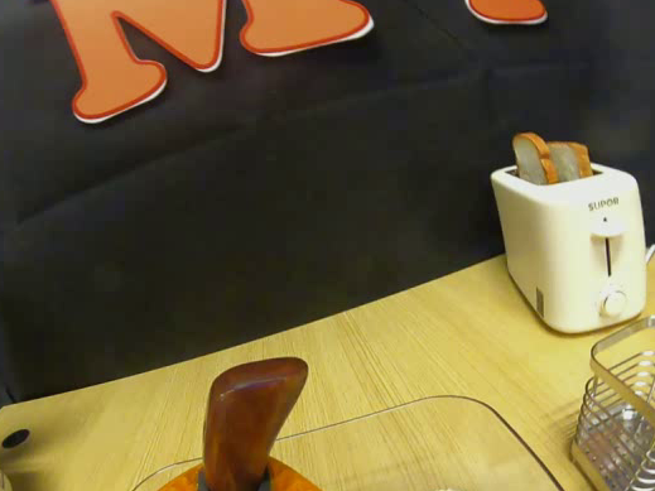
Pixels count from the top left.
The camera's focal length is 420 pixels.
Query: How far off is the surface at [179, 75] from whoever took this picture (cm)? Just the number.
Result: 38.3
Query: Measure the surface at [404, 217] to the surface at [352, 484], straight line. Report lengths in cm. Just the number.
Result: 35.9
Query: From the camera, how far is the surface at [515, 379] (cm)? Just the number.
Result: 34.6
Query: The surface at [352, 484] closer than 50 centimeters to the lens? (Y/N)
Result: Y
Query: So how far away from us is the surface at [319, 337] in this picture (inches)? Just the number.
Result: 20.8
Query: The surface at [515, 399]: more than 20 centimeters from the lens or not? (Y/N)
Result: Y
